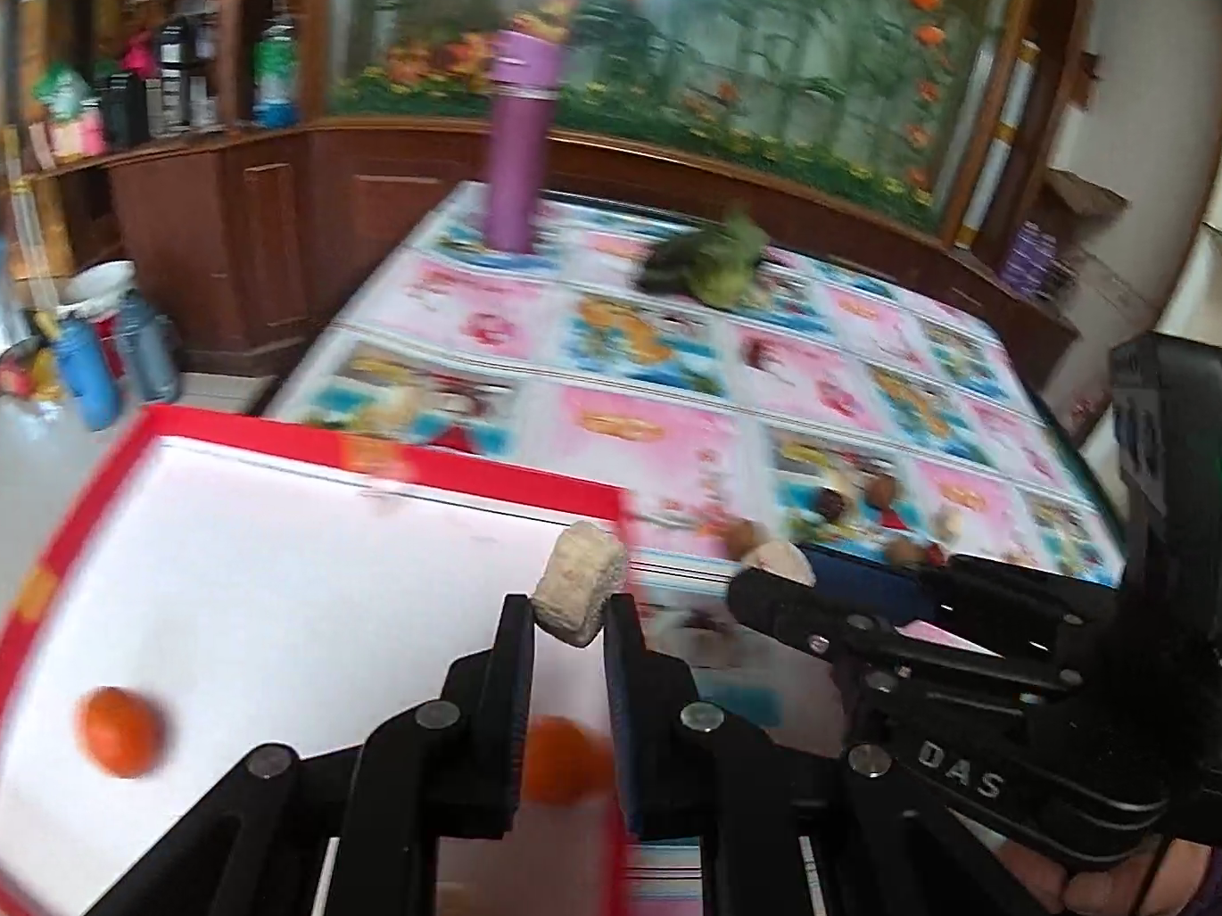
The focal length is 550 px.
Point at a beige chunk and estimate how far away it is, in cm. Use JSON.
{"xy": [580, 588], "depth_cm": 11.1}
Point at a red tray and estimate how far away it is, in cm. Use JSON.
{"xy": [383, 467], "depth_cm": 24.9}
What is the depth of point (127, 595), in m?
0.19
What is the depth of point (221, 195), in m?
1.04
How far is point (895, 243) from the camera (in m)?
1.19
